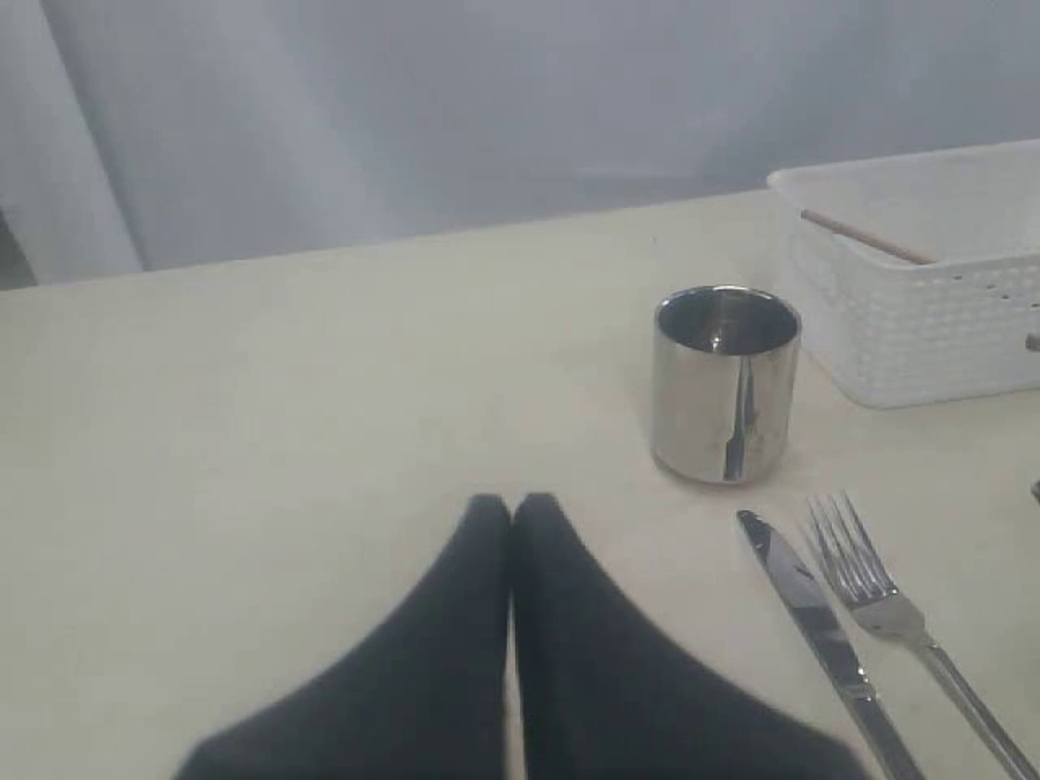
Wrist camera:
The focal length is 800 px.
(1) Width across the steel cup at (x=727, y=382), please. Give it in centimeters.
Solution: 6.4 cm or so.
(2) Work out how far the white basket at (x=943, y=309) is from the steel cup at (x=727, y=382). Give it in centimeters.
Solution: approx 12.5 cm
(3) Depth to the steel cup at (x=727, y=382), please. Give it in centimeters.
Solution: 36.1 cm from the camera.
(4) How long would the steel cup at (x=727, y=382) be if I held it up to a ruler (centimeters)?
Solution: 10.2 cm, roughly.
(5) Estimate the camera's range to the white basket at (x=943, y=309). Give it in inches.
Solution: The camera is 15.6 in from the white basket at (x=943, y=309).
